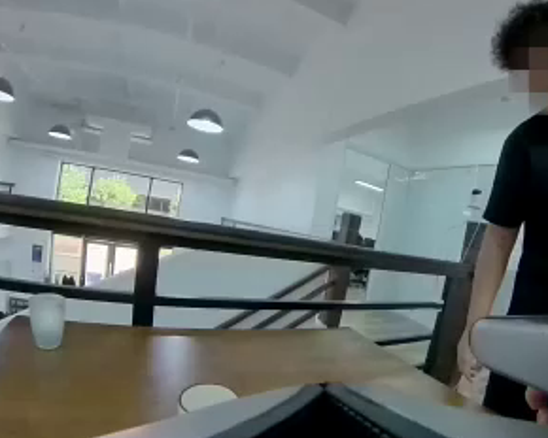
depth at pixel column 303, row 363 (cm): 64
shallower of pixel column 144, row 297 and pixel column 216, row 38: pixel column 144, row 297
pixel column 55, row 323 / pixel column 276, row 369 distance (cm): 50
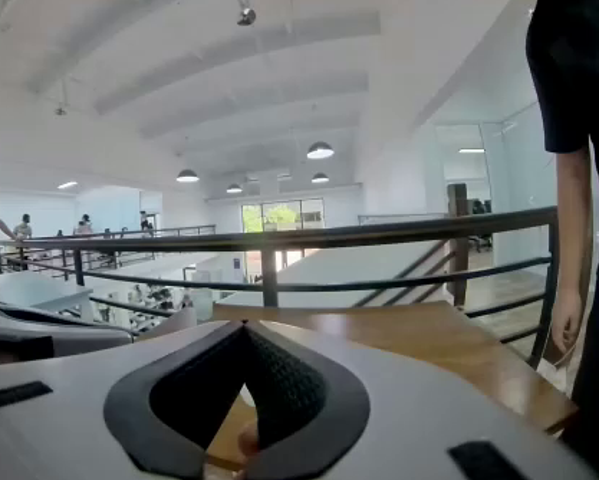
depth at pixel column 84, row 289 (cm): 82
shallower of pixel column 435, row 147 and pixel column 408, row 337: pixel column 408, row 337
pixel column 430, row 256 / pixel column 435, row 147 distance (cm): 185
